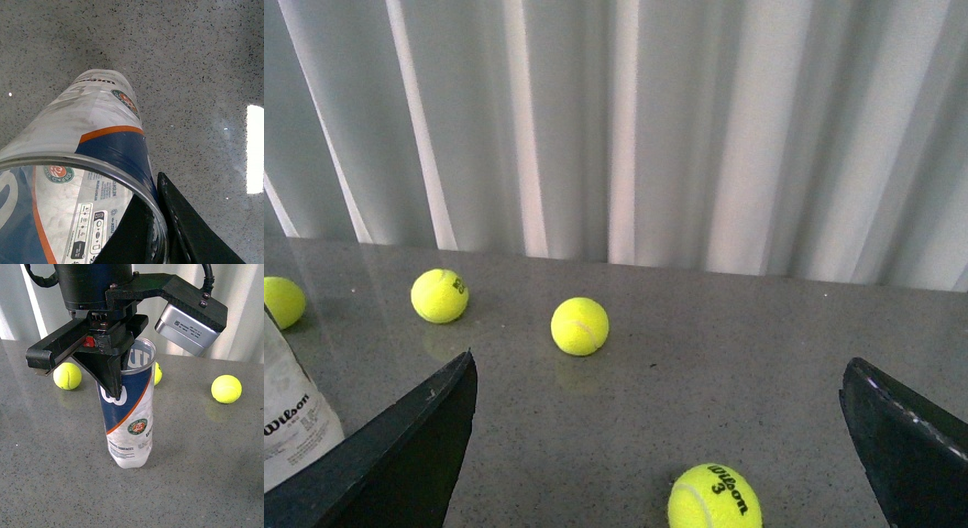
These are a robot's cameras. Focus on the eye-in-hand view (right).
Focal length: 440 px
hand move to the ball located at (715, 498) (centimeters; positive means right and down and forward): +6.0, +21.7, +10.5
